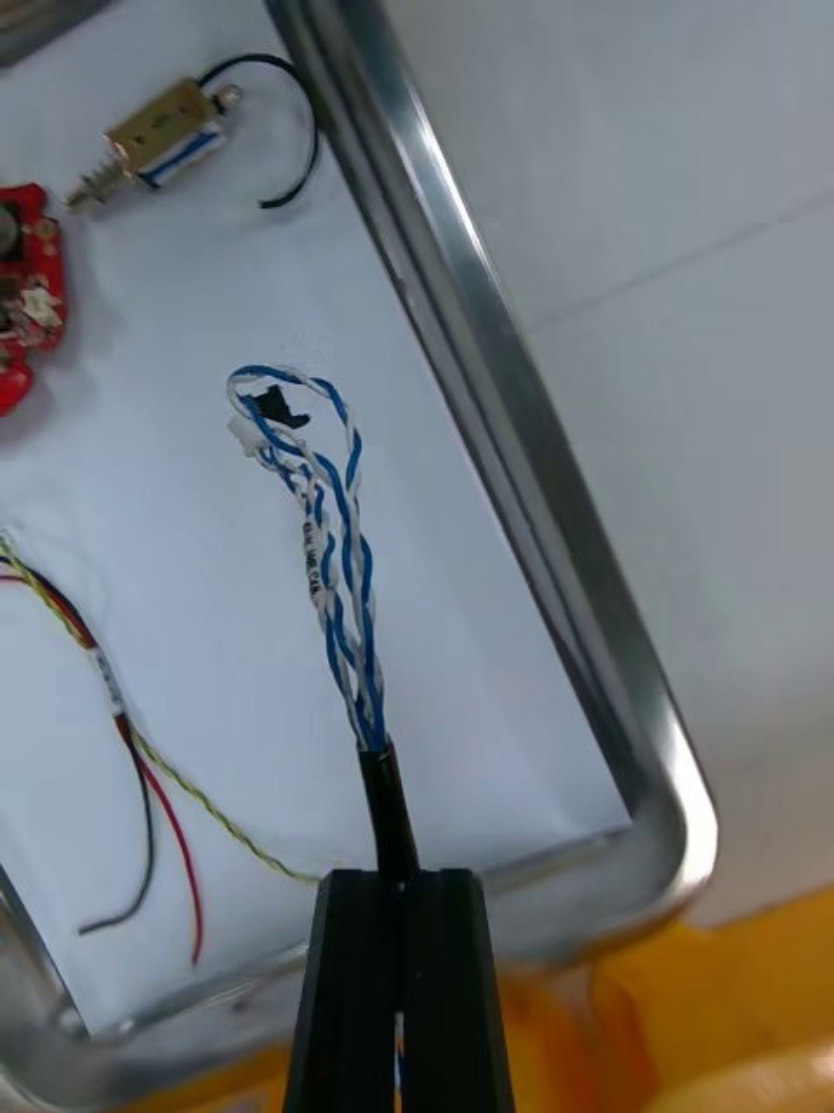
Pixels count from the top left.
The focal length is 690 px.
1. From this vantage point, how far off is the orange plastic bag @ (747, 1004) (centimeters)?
Maybe 20.4 cm.
